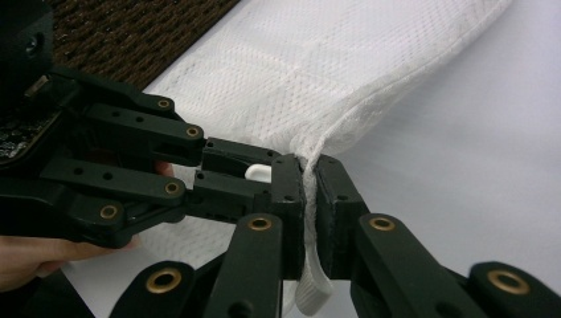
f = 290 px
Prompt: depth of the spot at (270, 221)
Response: 2.8 inches

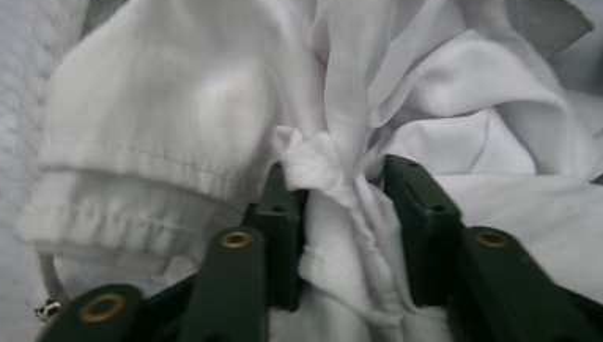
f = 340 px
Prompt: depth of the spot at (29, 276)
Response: 4.7 inches

